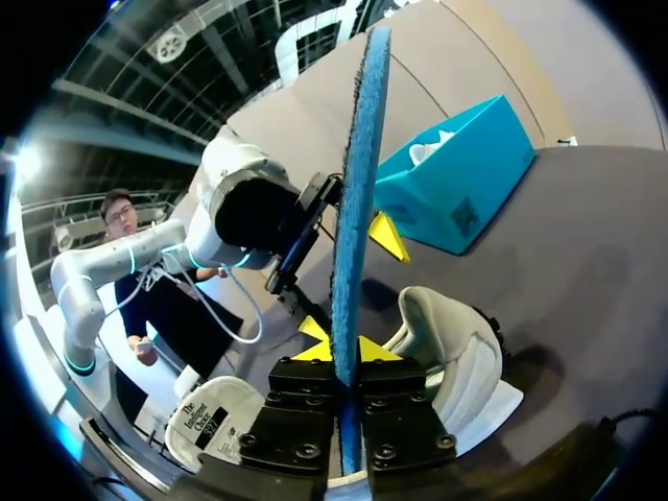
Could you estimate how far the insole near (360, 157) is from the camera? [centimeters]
6.1

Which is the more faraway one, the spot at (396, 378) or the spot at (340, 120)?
spot at (340, 120)

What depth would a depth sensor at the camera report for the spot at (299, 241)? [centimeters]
21.1

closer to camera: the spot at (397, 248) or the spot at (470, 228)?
spot at (397, 248)

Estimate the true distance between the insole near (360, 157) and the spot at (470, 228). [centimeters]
27.6

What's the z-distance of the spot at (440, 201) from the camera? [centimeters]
26.1

